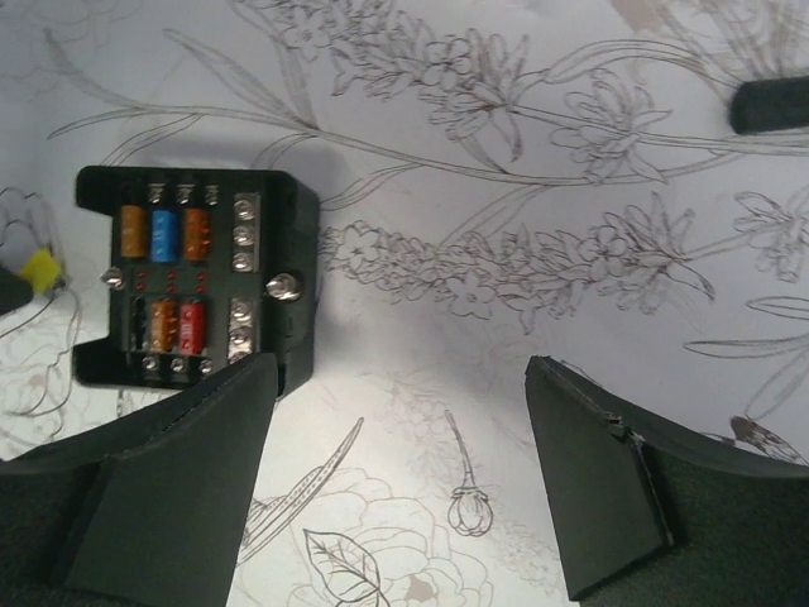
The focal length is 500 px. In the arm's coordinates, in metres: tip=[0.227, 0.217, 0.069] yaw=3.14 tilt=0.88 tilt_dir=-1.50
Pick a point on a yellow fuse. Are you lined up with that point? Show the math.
Yellow fuse: at (43, 271)
Where the gripper would land, going straight down: (408, 348)
Gap right in the image ≈ -0.167 m
Gap up in the image ≈ 0.035 m
Image right, in the arm's axes = (cos(yaw), sin(yaw)) = (cos(3.14), sin(3.14)) = (-1.000, 0.002)
Image up, in the arm's axes = (-sin(yaw), cos(yaw)) = (-0.002, -1.000)
Move = gap right × image right + gap up × image up = -0.167 × (-1.000, 0.002) + 0.035 × (-0.002, -1.000) = (0.167, -0.035) m
New position = tip + move = (0.227, 0.217) + (0.167, -0.035) = (0.394, 0.182) m
Distance to move = √(0.167² + (-0.035)²) = 0.171 m
Lined up (within 0.02 m)? 0.171 ≥ 0.02, so no
